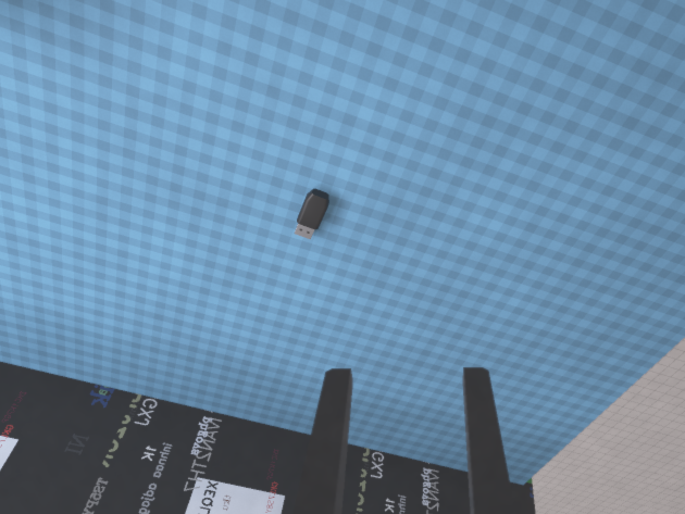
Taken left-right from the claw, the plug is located 6.8 centimetres left.
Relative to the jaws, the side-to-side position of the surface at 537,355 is 10.3 centimetres right.
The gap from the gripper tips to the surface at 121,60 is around 30.0 centimetres.
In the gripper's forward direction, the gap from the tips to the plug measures 23.0 centimetres.
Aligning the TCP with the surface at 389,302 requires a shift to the left.
